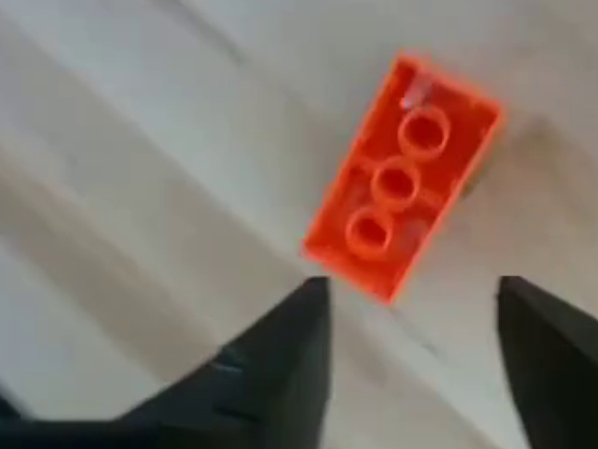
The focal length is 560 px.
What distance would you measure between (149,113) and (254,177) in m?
0.045

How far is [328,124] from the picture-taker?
0.593 feet

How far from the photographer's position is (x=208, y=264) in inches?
8.35

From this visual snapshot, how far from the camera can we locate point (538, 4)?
14.8 cm

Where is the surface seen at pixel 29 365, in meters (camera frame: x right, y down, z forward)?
(-0.116, 0.061, 0.260)

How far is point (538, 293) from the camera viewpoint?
0.300ft

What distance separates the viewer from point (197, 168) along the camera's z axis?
203 millimetres

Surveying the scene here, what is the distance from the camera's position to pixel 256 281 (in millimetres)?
206

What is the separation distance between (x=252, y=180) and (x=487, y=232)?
0.266 feet

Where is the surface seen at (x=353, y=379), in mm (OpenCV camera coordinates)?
(20, 56, 201)

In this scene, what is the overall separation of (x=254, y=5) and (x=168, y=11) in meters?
0.032

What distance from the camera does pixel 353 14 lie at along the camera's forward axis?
169mm

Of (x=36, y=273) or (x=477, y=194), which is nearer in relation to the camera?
(x=477, y=194)

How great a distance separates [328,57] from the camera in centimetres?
17.5

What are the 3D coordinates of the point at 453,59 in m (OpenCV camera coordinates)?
(0.046, -0.049, 0.161)

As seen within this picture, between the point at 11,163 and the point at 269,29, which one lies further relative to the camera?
the point at 11,163

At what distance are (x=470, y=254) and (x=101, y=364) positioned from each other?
6.30 inches

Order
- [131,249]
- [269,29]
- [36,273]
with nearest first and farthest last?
1. [269,29]
2. [131,249]
3. [36,273]

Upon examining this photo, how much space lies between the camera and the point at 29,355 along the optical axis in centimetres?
25.9

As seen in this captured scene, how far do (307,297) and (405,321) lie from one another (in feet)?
0.333

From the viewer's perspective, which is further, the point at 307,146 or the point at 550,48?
the point at 307,146

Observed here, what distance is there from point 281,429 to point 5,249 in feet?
0.713

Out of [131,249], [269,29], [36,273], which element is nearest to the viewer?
[269,29]
